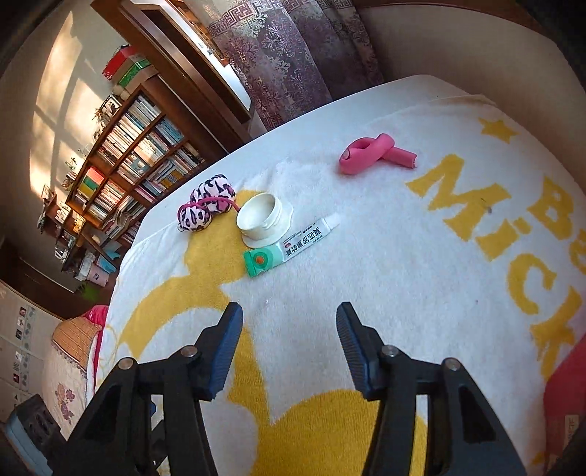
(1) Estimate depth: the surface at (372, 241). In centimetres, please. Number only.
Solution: 17.0
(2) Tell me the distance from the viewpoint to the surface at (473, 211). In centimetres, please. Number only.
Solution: 13.3
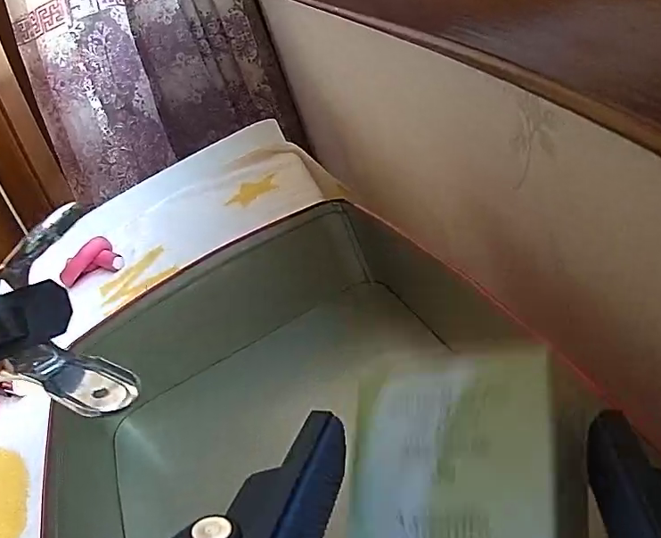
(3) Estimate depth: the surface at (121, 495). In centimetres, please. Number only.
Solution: 24.3
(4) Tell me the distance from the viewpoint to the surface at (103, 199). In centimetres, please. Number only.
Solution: 91.8
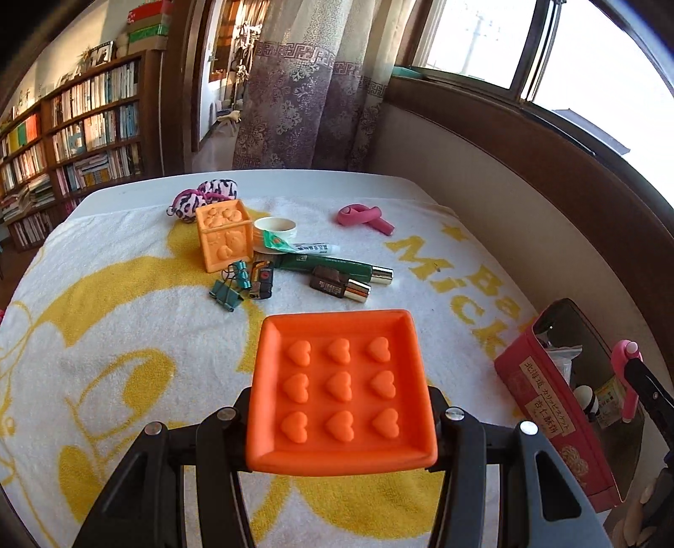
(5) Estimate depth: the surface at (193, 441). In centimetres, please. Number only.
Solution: 6.7
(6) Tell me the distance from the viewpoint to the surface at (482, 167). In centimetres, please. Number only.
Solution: 43.2
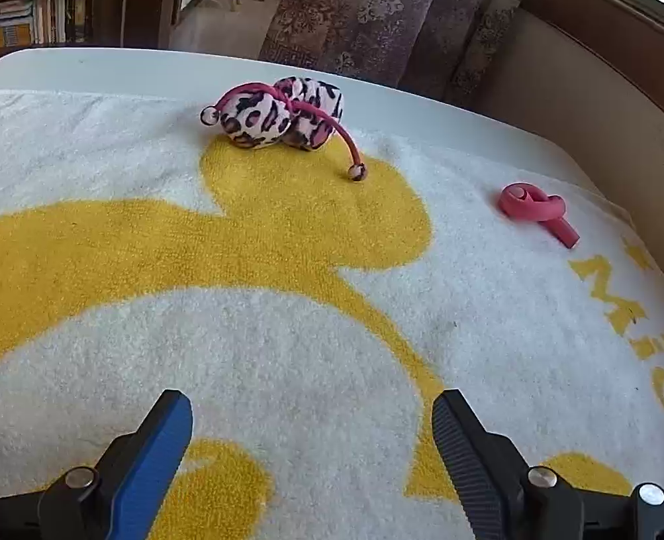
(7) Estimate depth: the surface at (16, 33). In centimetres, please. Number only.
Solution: 98.3
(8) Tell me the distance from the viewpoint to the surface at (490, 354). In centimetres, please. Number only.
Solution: 20.4
